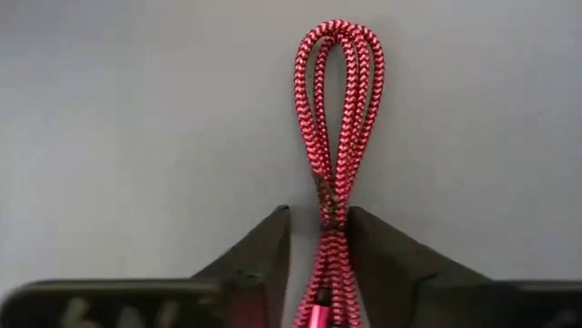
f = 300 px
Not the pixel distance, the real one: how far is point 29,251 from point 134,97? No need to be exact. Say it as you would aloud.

Seven centimetres

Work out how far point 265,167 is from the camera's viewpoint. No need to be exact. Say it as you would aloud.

Eleven centimetres

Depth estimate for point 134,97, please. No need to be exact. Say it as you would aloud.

Eleven centimetres

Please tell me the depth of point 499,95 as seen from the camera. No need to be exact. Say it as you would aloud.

Twelve centimetres

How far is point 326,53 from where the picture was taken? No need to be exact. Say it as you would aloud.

Ten centimetres

